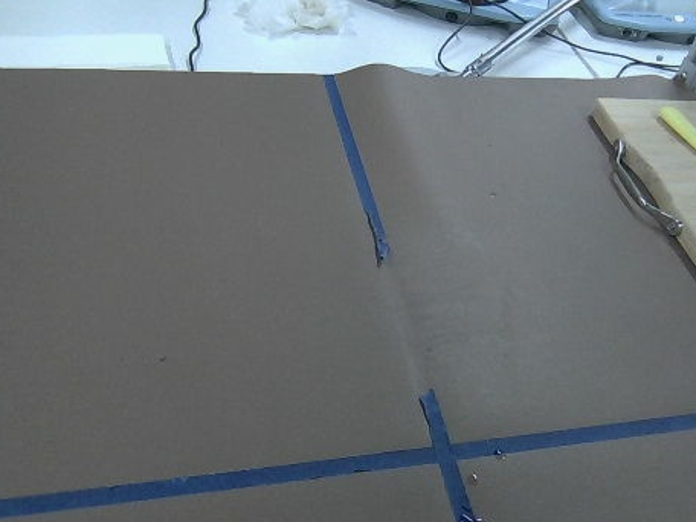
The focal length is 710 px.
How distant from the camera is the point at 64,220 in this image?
0.482 m

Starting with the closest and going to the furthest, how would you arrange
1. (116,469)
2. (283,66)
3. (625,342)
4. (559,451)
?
1. (116,469)
2. (559,451)
3. (625,342)
4. (283,66)

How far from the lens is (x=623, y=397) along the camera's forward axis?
411mm

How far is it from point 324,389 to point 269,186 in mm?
188

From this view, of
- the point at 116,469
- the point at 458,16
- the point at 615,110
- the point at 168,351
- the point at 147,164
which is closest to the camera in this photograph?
the point at 116,469

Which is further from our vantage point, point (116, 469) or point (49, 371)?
point (49, 371)

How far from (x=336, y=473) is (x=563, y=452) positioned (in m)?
0.126

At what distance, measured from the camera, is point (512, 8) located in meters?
0.989

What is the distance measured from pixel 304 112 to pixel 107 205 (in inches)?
7.46

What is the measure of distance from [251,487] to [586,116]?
18.64 inches

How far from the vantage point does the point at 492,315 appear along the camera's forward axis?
45.2 centimetres

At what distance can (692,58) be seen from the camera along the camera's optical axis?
69.3 centimetres

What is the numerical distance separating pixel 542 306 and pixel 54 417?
0.297 metres

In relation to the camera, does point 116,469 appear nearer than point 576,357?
Yes

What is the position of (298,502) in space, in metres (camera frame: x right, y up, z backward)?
(-0.024, -0.119, -0.345)

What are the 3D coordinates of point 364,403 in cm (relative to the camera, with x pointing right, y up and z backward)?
(0.9, -8.0, -39.2)

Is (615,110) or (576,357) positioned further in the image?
(615,110)

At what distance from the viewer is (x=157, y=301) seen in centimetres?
43.6

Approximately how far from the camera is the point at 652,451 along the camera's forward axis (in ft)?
1.260

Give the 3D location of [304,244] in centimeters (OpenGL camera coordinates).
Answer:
(-2.9, 1.1, -48.5)

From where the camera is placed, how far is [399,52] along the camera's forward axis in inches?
36.45

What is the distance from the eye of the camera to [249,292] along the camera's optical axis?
0.448 meters

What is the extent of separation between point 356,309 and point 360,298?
1.0 centimetres
